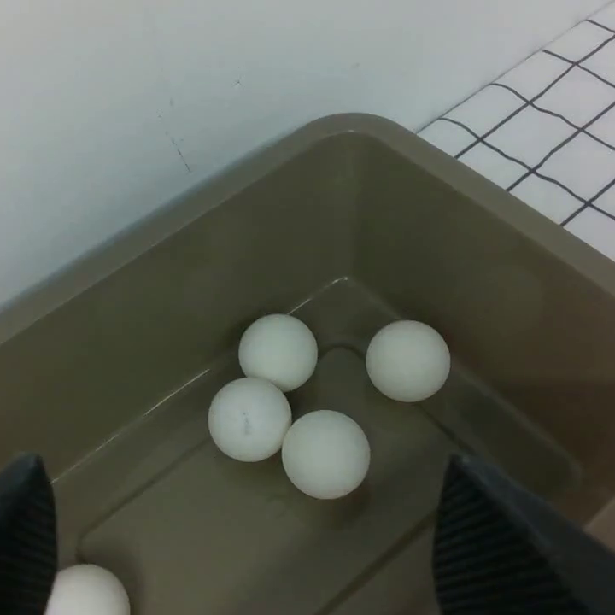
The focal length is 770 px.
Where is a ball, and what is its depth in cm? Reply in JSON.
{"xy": [325, 447], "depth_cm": 33.9}
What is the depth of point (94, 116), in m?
0.341
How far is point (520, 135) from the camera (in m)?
0.546
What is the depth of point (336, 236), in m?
0.427
